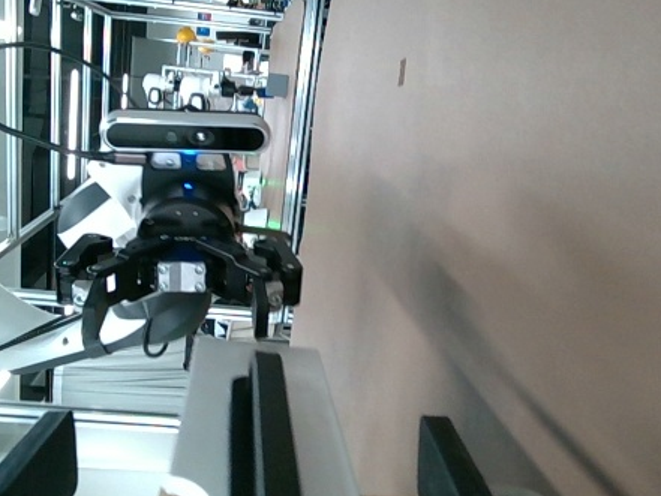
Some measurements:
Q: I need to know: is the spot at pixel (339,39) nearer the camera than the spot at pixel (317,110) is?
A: yes
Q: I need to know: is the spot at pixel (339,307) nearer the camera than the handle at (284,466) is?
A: no
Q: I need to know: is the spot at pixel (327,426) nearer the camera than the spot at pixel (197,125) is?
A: yes
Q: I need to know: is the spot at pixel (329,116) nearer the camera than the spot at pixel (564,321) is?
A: no
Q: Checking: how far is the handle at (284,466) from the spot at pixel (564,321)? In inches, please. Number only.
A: 7.4
